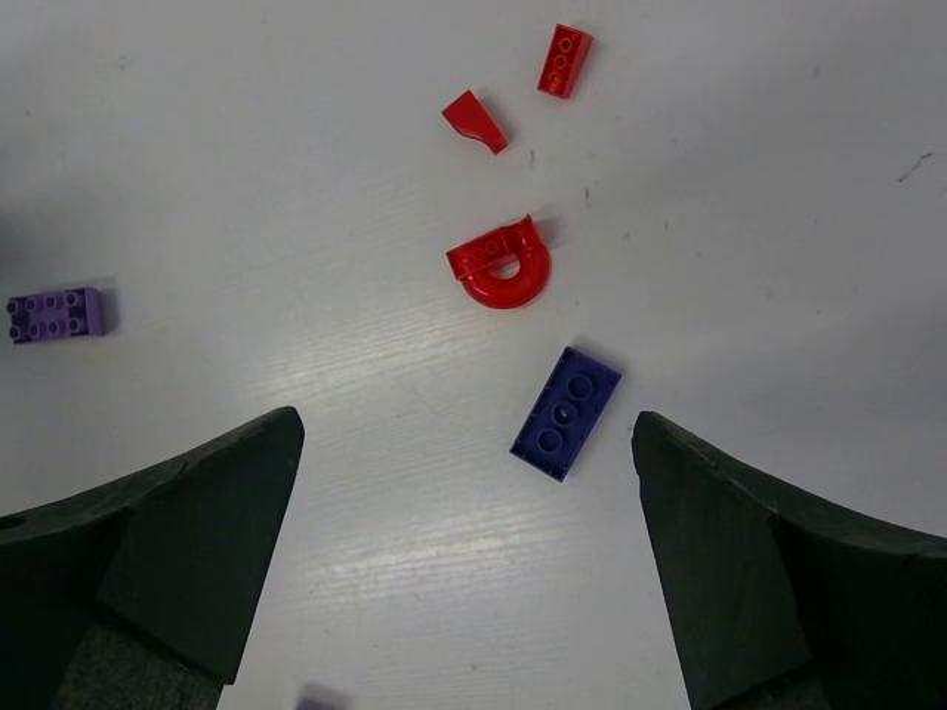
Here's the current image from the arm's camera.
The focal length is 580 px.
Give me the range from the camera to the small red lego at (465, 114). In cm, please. About 30.6 centimeters
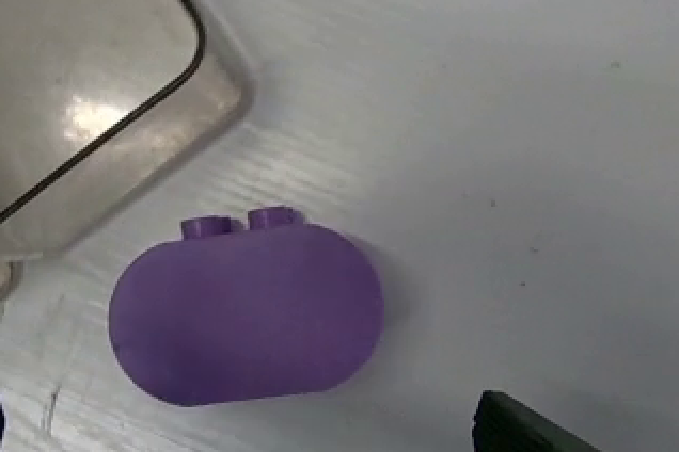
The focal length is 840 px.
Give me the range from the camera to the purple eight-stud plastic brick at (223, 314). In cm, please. About 18.9 centimeters
